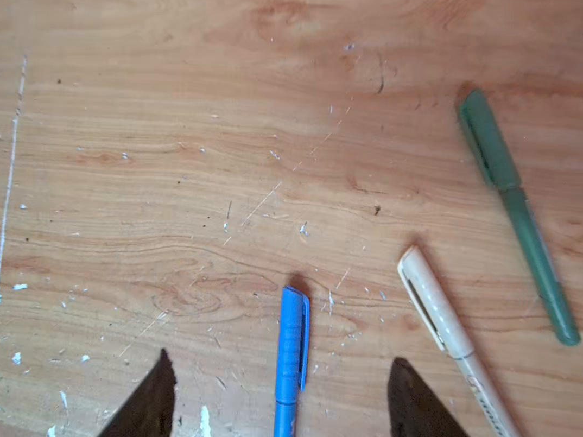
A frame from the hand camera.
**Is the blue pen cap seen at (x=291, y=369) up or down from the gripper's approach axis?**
Shift down.

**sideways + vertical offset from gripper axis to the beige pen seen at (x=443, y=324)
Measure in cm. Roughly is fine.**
You'd move 9 centimeters to the right and 7 centimeters down.

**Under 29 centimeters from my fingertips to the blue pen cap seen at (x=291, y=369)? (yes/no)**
Yes.

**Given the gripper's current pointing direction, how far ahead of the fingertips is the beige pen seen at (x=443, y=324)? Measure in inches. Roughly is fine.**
3 inches.

